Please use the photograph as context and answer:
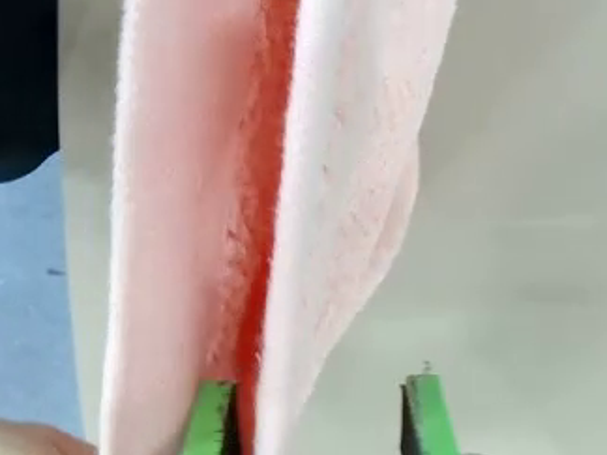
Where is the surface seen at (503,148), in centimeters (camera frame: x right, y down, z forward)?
(14.4, -5.7, 47.7)

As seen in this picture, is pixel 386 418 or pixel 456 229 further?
pixel 386 418

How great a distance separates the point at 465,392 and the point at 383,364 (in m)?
0.072

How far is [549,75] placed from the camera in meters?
0.454

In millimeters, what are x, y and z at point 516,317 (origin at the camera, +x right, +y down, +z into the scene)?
(164, 70, 507)

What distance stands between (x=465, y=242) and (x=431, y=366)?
0.108 metres

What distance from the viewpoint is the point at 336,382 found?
0.566 metres

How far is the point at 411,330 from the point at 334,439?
0.130 metres

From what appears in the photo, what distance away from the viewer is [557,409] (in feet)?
1.692

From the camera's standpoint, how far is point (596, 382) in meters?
0.501

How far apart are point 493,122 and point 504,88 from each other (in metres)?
0.026

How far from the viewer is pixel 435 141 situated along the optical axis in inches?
19.27

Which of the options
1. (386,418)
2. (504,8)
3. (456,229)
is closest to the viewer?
(504,8)

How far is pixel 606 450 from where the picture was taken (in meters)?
0.513

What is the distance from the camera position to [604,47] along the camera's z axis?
437mm

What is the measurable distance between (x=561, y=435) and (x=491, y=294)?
0.460ft

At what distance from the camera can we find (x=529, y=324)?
1.658ft

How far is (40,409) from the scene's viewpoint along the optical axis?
186.7 centimetres

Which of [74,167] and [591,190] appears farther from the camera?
[74,167]

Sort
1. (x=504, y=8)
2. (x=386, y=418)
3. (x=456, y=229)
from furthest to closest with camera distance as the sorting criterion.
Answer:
(x=386, y=418), (x=456, y=229), (x=504, y=8)

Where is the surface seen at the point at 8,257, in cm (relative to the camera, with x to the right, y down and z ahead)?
(-80.8, 8.0, 174.4)

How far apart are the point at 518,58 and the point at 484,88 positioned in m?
0.033
